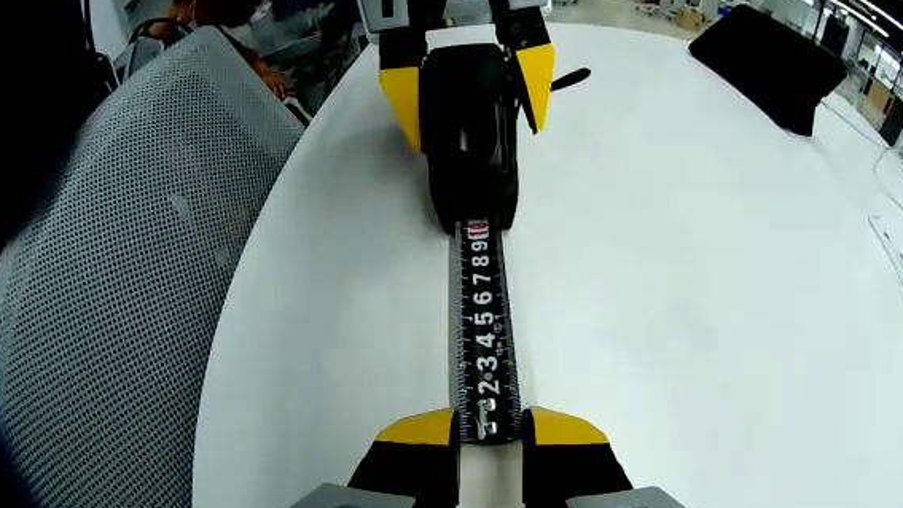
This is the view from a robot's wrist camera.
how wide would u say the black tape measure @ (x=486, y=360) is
2.2 centimeters
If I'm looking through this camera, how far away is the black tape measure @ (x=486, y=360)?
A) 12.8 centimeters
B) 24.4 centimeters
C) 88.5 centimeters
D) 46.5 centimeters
A)
